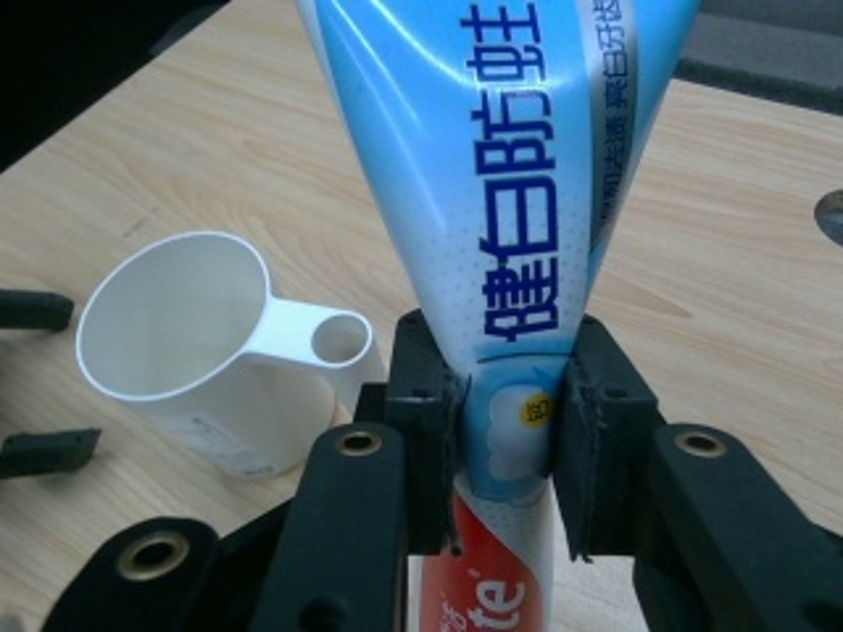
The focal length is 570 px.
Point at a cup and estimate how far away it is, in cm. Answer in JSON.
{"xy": [230, 362], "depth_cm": 19.2}
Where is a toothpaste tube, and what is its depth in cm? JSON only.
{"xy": [496, 93], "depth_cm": 7.1}
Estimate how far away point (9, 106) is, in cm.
121.0
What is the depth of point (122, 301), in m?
0.226
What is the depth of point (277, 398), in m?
0.227
